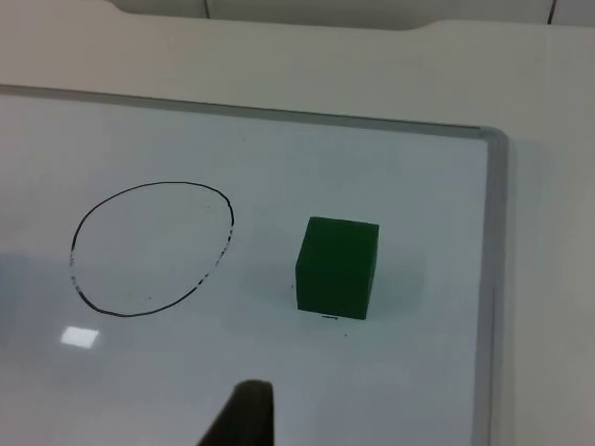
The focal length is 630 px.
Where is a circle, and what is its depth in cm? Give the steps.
Position in the image: (151, 250)
Edges: (70, 262), (231, 235)
Apparent size = sqrt((231 - 70)**2 + (262 - 235)**2) = 163 px
Actual size ~ 12.6 cm
Distance from the camera = focal length * actual size / apparent size = 630 * 12.6 / 163 = 48.7 cm
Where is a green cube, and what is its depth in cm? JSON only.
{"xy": [337, 268], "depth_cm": 40.8}
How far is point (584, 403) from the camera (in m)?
0.395
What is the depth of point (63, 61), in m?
0.687
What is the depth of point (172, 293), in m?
0.467
